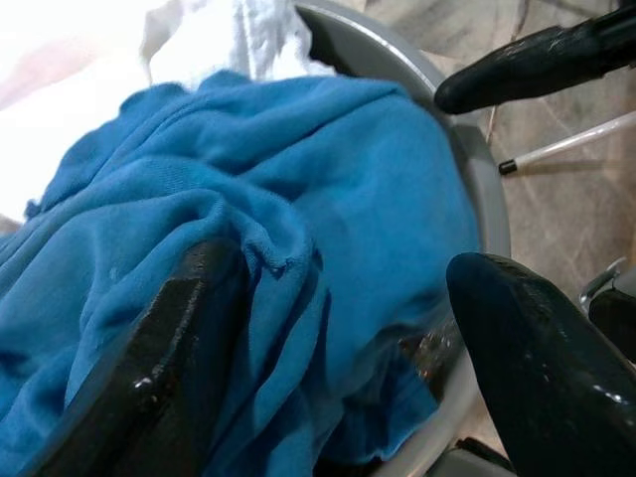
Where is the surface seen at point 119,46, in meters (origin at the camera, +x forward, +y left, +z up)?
(0.177, 0.090, 0.087)

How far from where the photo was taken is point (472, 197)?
20.4cm

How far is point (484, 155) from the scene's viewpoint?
0.203m

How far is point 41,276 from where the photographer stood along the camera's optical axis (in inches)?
4.10

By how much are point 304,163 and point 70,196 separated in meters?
0.082

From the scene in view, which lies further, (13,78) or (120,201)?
(13,78)

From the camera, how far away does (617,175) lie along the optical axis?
2.579 feet

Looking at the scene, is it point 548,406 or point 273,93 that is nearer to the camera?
point 548,406

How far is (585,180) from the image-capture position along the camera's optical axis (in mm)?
788

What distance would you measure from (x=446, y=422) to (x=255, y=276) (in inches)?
4.96

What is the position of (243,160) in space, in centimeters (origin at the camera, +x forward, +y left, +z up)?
(12.2, 2.3, 2.5)

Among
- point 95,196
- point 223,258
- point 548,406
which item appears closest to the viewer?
point 548,406

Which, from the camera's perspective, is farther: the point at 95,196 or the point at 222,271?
the point at 95,196

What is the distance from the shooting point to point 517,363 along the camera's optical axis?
0.231 feet

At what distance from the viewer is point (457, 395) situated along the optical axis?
0.176m

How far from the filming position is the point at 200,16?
0.175 meters

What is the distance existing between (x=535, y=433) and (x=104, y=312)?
87 mm

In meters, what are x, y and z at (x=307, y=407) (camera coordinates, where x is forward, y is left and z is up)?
(0.104, 0.003, -0.043)

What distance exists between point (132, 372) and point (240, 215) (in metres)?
0.054

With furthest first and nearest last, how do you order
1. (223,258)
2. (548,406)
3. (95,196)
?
(95,196)
(223,258)
(548,406)

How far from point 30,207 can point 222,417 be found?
0.411 feet

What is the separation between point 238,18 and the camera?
0.179 meters

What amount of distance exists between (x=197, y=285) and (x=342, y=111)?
0.083 meters
